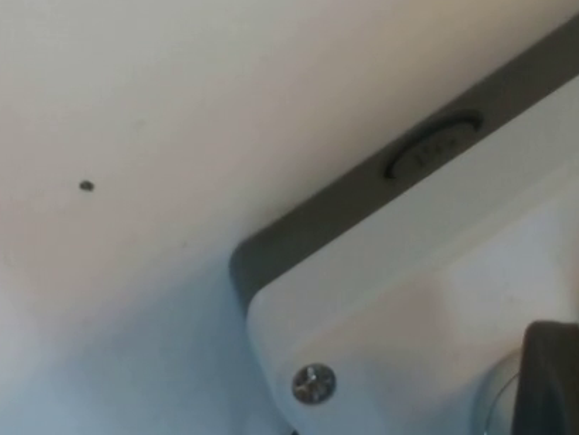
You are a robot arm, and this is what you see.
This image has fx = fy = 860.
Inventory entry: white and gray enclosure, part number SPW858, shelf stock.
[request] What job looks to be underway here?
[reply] It isn't clear, but the camera is close to the corner of a white and gray casing.
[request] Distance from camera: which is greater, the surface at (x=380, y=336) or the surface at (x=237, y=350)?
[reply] The surface at (x=237, y=350), it's more distant.
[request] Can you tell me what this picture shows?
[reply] A close-up of the rounded corner of a white and gray casing with a metal fastener, resting on a pale surface with a small dark speck on it.
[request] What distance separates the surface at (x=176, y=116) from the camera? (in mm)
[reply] 196 millimeters.
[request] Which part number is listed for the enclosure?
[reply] Part number SPW858
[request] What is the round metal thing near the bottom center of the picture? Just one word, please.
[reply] Screw
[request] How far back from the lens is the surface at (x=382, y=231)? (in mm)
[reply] 150 millimeters, roughly.
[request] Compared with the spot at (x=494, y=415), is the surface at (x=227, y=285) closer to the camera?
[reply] No.
